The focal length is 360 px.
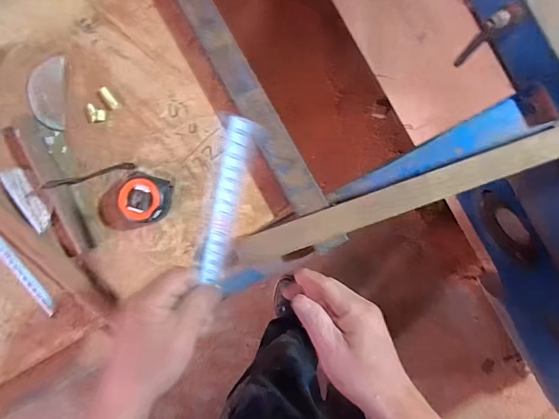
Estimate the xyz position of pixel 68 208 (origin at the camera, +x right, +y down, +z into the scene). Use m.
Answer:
(-0.271, -0.001, 0.460)

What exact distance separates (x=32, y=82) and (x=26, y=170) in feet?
0.393

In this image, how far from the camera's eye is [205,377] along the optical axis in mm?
1256

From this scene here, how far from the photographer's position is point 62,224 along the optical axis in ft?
1.529

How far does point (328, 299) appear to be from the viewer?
12.83 inches

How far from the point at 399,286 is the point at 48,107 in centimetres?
120.6

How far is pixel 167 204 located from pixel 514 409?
140.9 centimetres

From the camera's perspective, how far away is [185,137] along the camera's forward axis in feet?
1.538

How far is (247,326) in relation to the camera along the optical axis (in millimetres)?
1272

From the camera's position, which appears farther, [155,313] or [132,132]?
[132,132]

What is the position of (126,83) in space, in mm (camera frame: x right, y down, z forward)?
(-203, -168, 478)

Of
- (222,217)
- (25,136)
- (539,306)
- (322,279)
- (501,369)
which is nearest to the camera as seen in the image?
(222,217)

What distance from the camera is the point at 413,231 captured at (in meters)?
1.260

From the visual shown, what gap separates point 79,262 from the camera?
0.472 m

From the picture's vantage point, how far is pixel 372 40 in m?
1.046

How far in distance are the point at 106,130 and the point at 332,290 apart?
36.2 centimetres

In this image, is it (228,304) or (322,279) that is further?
(228,304)

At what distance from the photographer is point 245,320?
1.272 m

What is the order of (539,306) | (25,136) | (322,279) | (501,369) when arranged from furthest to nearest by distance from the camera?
(501,369), (539,306), (25,136), (322,279)

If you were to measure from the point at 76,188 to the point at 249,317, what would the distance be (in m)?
0.920

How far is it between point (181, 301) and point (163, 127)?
253 mm

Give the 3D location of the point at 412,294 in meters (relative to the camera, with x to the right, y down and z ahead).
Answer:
(0.489, 0.310, 1.313)

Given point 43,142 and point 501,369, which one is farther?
point 501,369
